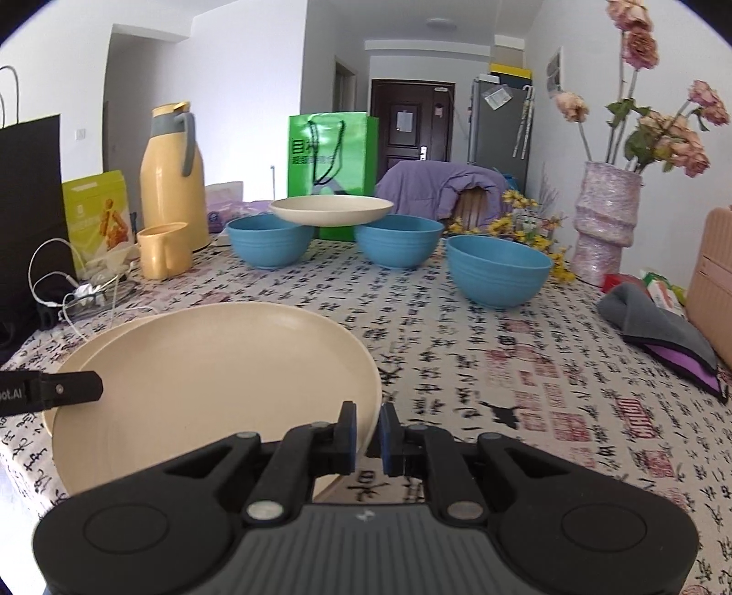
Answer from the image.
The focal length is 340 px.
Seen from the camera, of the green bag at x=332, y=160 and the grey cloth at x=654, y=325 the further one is the green bag.
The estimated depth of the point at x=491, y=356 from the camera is 32 cm.
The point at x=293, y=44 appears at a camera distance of 206 cm.
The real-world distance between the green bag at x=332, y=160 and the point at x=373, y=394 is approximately 58 cm.
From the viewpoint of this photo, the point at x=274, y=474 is 7 cm away.
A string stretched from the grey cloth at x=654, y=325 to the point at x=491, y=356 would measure 24 cm.
